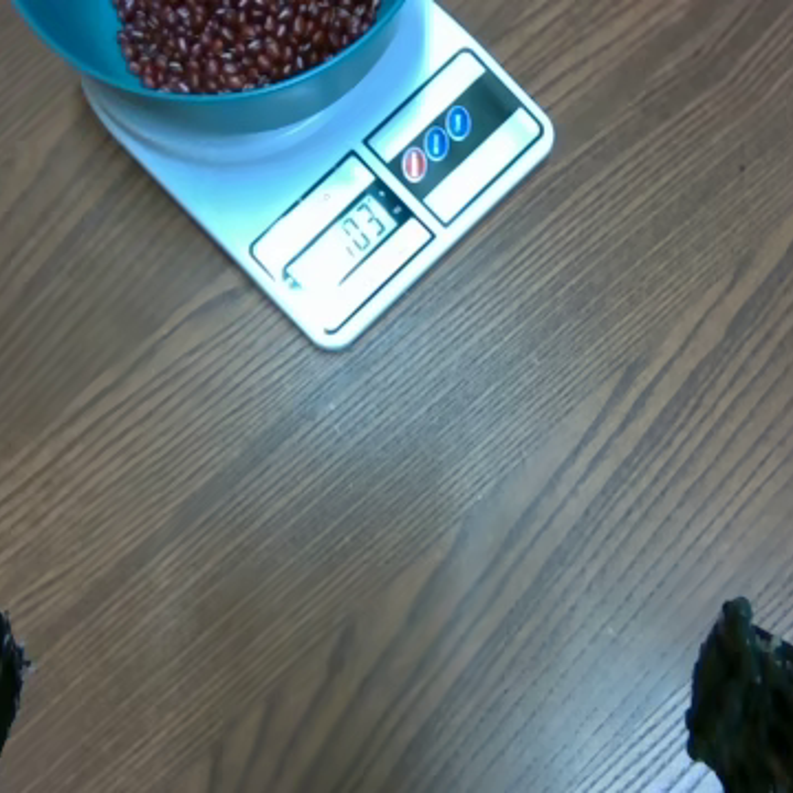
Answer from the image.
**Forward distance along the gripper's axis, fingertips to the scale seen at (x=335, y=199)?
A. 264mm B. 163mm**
A.

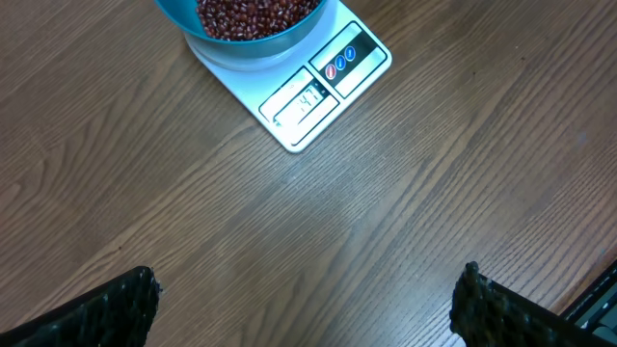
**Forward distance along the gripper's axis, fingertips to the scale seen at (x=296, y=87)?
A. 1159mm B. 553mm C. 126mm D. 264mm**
D.

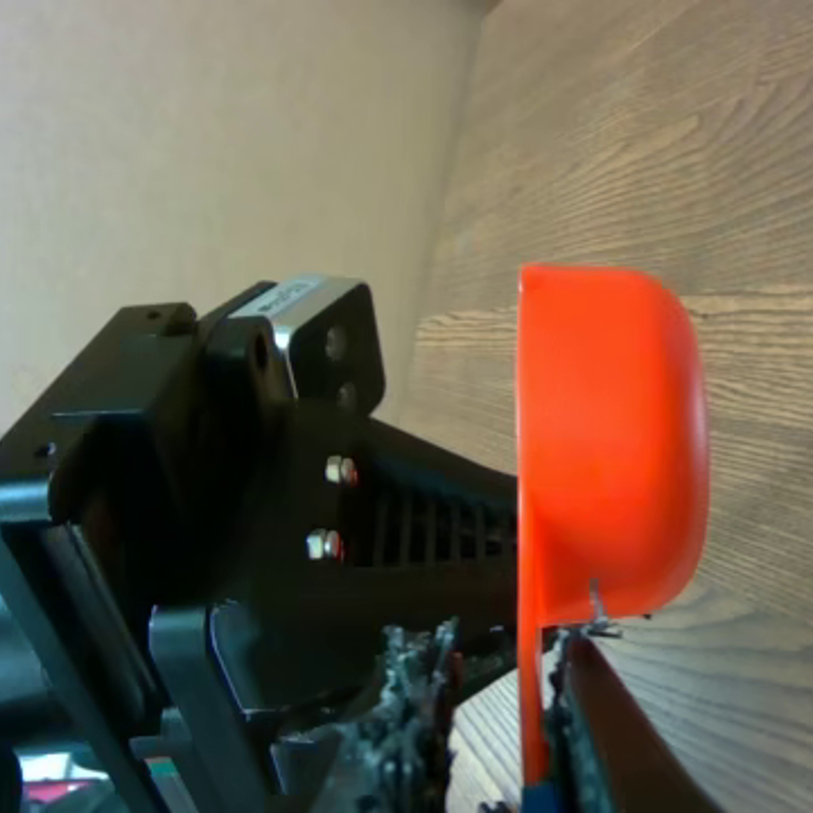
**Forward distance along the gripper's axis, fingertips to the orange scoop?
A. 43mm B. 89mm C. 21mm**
C.

